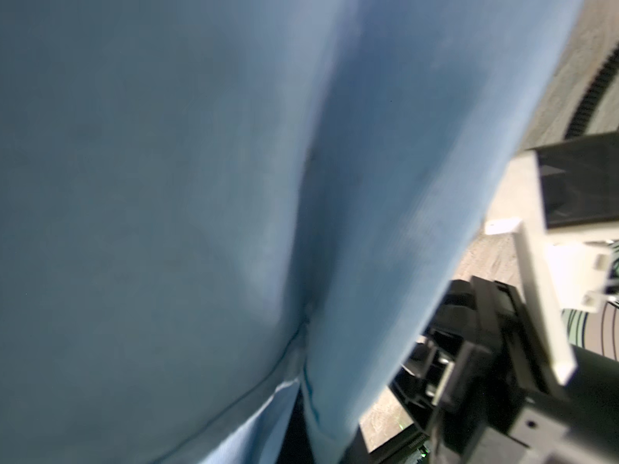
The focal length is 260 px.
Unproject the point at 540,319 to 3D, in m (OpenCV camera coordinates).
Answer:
(0.101, 0.036, 0.109)

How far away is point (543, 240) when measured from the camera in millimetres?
100

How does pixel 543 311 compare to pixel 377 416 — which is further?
pixel 377 416

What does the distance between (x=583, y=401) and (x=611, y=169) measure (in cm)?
8.7

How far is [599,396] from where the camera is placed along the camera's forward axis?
101mm

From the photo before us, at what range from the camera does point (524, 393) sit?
0.087 meters

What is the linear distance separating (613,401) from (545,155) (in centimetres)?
9.8

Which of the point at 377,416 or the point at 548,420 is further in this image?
the point at 377,416

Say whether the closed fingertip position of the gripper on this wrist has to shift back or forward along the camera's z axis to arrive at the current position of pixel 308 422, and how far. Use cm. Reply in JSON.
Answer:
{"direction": "back", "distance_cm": 2.4}

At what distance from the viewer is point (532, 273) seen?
10.7 centimetres

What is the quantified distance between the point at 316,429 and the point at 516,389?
0.079 m

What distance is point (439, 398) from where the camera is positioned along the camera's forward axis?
0.125 m

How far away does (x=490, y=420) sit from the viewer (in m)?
0.096

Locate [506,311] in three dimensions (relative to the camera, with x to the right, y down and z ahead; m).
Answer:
(0.102, 0.039, 0.129)

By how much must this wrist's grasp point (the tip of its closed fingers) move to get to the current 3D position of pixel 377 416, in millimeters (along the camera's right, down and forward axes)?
(71, 135, 184)

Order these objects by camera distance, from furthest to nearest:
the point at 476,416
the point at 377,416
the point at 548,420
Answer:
the point at 377,416
the point at 476,416
the point at 548,420

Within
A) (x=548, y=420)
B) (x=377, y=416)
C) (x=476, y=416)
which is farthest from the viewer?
(x=377, y=416)

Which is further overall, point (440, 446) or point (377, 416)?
point (377, 416)

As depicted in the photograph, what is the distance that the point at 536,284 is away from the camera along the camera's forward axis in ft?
0.349

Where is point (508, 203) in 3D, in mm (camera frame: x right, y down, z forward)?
(81, -11, 103)

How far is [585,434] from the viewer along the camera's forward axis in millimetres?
97

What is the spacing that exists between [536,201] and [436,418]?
0.108 metres

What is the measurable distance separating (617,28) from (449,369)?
344 millimetres

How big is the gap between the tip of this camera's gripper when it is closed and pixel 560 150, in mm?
122

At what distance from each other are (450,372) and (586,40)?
29.3 cm

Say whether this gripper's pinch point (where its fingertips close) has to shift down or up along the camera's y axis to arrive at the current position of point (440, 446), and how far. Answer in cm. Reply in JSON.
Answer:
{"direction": "down", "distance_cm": 4.2}

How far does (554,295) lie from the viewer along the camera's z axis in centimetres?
10.5
